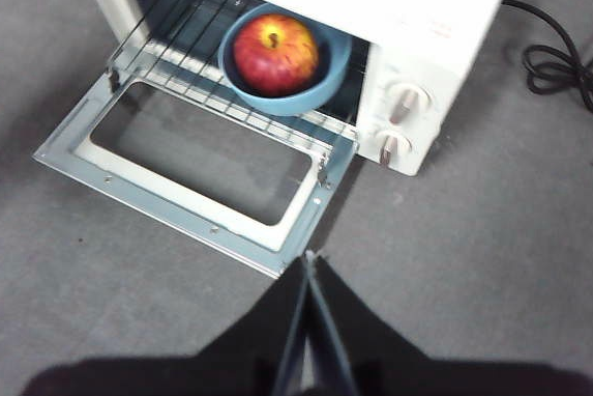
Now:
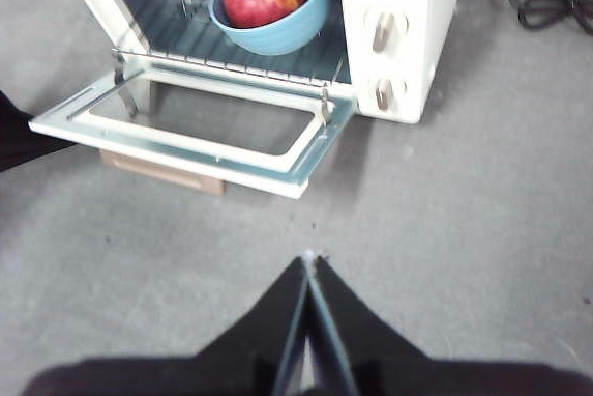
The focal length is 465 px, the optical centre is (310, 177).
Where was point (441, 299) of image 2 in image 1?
hidden
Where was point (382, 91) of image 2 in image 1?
[387, 150]
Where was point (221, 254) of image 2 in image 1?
[198, 275]
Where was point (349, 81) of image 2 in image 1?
[355, 123]
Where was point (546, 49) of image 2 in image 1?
[546, 116]
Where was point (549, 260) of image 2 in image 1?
[510, 336]
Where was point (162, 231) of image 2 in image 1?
[139, 240]
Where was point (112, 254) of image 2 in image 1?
[83, 256]
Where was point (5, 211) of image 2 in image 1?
out of view
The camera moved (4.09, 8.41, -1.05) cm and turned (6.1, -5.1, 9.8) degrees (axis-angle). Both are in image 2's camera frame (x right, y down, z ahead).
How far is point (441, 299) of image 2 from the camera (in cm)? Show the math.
Match in image 1: hidden, so can't triangulate
Estimated depth ~ 41.6 cm
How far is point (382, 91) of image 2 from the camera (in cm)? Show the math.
Match in image 1: (387, 150)
Lens distortion: small
Without the rotation = (387, 150) rotated by (-6.1, 5.1, -9.8) degrees = (428, 183)
Disparity in y = 183 - 91 = 92 px
Pixels from centre = 183 - 177 = 6 px
Depth = (focal length * move down - pixels from centre * move ahead) / disparity = (465 * 8.41 - 6 * (-1.05)) / 92 = (3910.65 - (-6.3)) / 92 = 3916.95 / 92 = 42.6 cm
